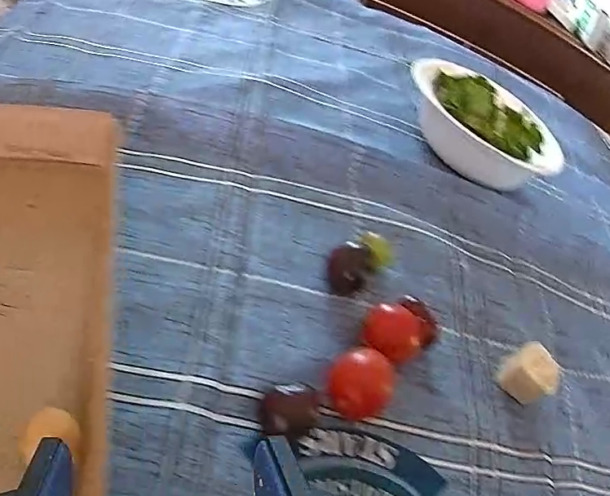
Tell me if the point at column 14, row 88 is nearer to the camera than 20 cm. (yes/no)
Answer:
No
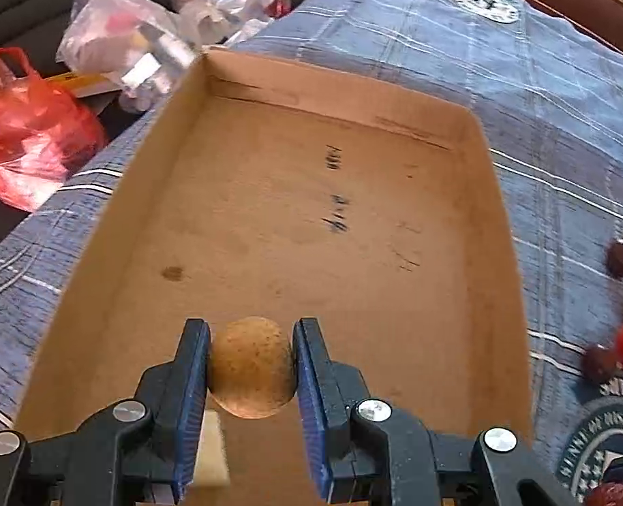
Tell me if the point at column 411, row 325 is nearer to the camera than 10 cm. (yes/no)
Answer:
No
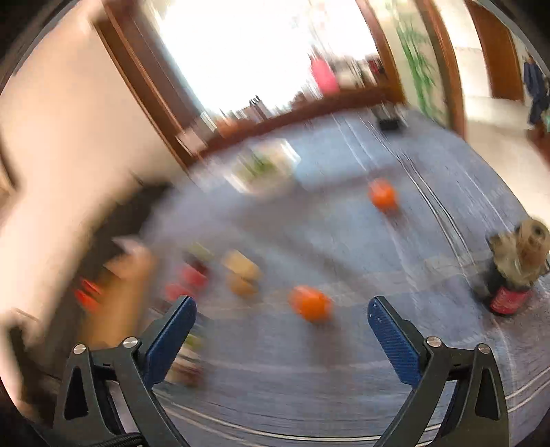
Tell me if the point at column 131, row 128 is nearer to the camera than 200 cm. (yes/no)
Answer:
Yes
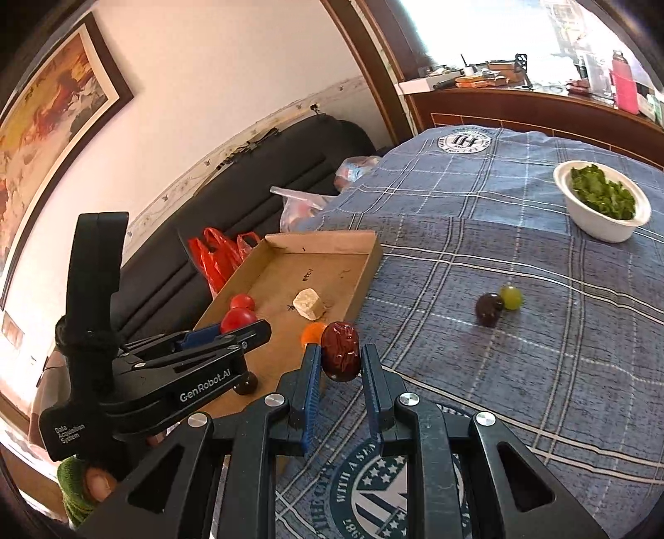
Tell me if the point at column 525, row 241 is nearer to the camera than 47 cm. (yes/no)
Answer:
Yes
